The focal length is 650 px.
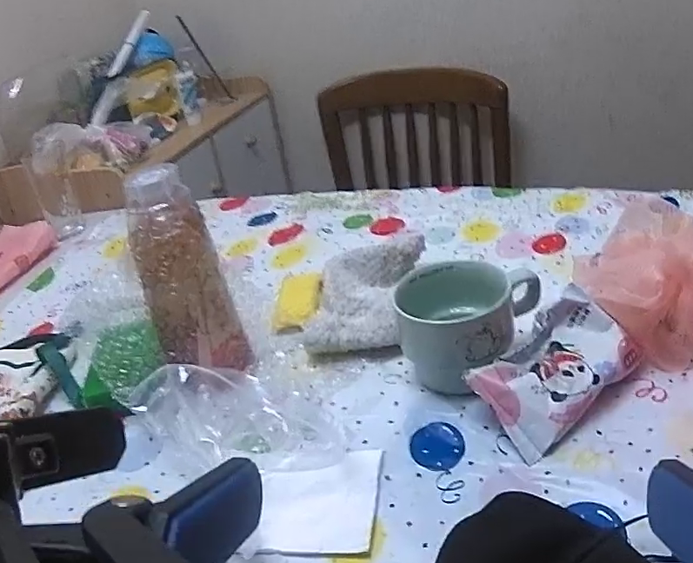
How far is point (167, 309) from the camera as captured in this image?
0.486 meters

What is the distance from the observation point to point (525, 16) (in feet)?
4.010

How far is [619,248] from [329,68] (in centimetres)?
108.4

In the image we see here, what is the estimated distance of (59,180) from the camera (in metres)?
0.937

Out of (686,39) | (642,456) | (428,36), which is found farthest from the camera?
(428,36)

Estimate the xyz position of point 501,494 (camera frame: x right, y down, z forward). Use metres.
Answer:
(0.083, 0.118, 0.337)

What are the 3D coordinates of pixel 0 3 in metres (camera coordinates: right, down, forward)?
(-0.703, -0.542, 1.065)

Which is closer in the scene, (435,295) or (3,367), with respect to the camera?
(435,295)

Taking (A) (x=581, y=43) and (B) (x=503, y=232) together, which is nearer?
(B) (x=503, y=232)

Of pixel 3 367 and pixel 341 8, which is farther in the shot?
pixel 341 8

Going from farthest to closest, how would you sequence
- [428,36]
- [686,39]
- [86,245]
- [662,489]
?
[428,36] > [686,39] > [86,245] > [662,489]

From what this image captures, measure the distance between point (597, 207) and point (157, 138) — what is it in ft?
2.811

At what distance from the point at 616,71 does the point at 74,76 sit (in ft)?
3.704

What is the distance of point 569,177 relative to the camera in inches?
53.64

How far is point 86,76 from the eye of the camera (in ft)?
4.112

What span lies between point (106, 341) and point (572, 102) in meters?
1.110

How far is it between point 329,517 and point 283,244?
413mm

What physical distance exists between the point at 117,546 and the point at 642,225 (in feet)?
1.490

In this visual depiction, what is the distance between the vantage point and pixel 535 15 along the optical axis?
1214mm

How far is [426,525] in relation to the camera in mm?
362

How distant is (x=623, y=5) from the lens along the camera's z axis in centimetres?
114.4

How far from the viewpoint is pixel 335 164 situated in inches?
57.89

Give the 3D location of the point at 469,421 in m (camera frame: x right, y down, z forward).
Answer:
(0.083, 0.096, 0.429)
